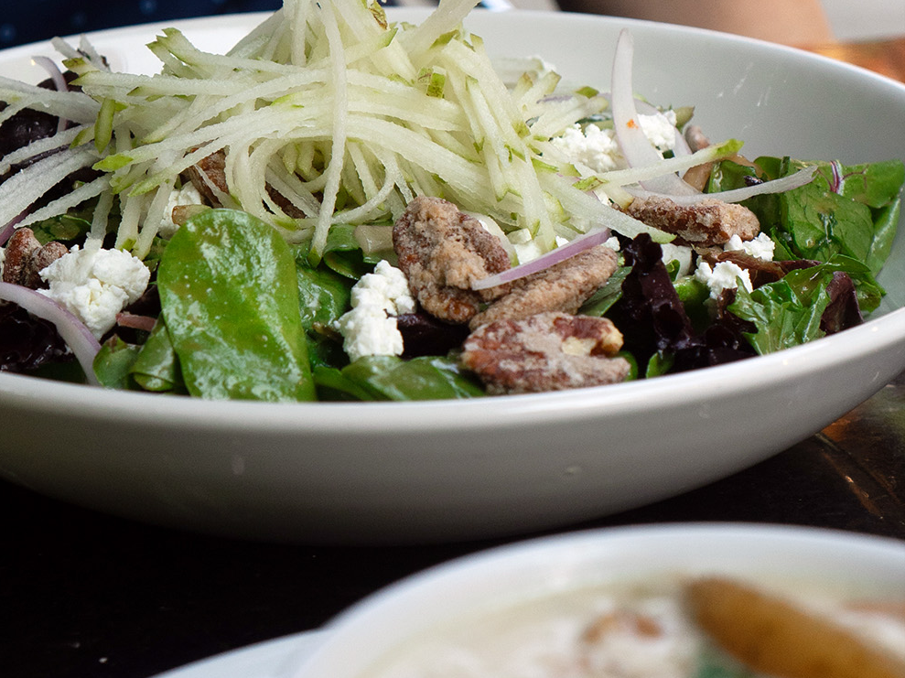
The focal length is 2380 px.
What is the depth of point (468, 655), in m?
0.348
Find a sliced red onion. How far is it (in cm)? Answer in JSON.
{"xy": [634, 127], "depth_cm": 56.4}
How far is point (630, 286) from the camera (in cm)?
49.8
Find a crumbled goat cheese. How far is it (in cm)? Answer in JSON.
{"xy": [95, 284], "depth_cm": 49.3}
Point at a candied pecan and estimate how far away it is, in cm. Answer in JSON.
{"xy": [546, 353], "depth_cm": 45.5}
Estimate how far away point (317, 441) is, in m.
0.412
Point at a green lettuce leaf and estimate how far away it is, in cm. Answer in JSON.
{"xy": [233, 310], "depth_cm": 47.3}
